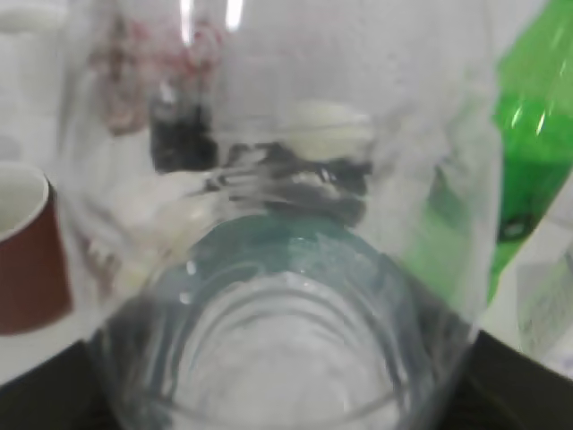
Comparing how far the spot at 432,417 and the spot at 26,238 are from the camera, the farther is the spot at 26,238.
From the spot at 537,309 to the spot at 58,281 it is 29.0 cm.
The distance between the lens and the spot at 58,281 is 26.7 cm.
